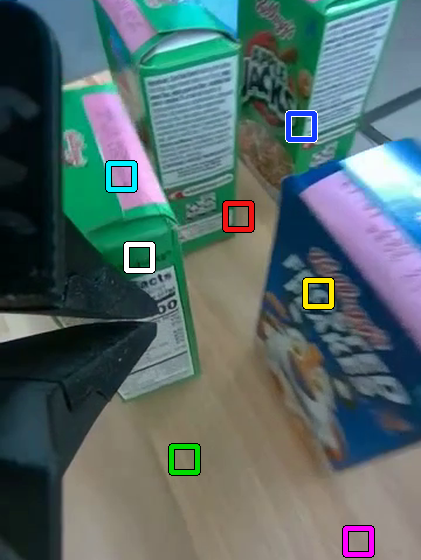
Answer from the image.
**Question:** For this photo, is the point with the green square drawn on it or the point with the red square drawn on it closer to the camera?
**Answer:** The point with the green square drawn on it is the nearer one.

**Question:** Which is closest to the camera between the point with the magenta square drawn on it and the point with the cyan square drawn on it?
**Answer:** The point with the cyan square drawn on it.

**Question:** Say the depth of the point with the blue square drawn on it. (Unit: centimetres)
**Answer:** I'd say 19.9 cm.

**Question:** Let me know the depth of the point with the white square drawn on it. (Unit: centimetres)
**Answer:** Estimated at 10.2 cm.

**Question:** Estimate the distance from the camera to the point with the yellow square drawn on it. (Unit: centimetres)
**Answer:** I'd estimate 11.0 cm.

